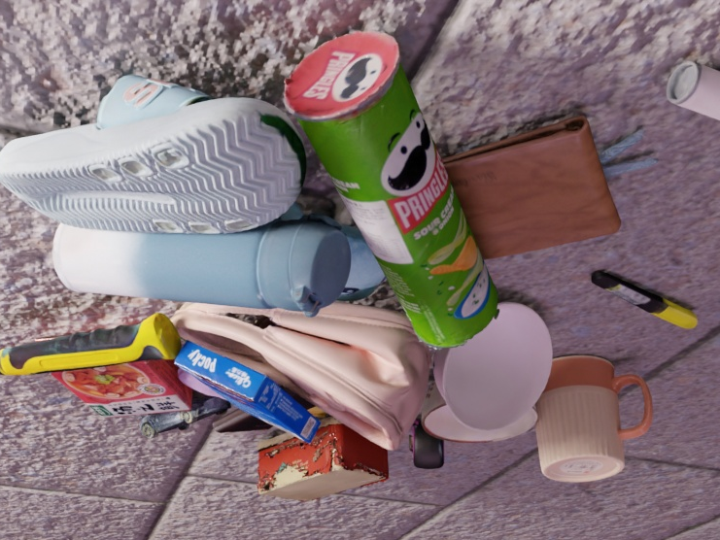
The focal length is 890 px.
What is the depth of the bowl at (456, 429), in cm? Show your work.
Edges: (425, 399), (533, 428)
Actual size ≈ 11.2 cm
Apparent size = √((533 - 425)² + (428 - 399)²) = 112 px
Distance from the camera = focal length · actual size / apparent size = 890 · 11.2 / 112 = 89.0 cm
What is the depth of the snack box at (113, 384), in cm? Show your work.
Edges: (58, 381), (177, 370)
Actual size ≈ 12.0 cm
Apparent size = √((177 - 58)² + (381 - 370)²) = 120 px
Distance from the camera = focal length · actual size / apparent size = 890 · 12.0 / 120 = 89.0 cm
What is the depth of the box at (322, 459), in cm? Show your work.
Edges: (257, 486), (386, 450)
Actual size ≈ 15.8 cm
Apparent size = √((386 - 257)² + (486 - 450)²) = 134 px
Distance from the camera = focal length · actual size / apparent size = 890 · 15.8 / 134 = 104.9 cm
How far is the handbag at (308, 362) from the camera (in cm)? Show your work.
Edges: (181, 306), (409, 429)
Actual size ≈ 22.9 cm
Apparent size = √((409 - 181)² + (429 - 306)²) = 259 px
Distance from the camera = focal length · actual size / apparent size = 890 · 22.9 / 259 = 78.7 cm
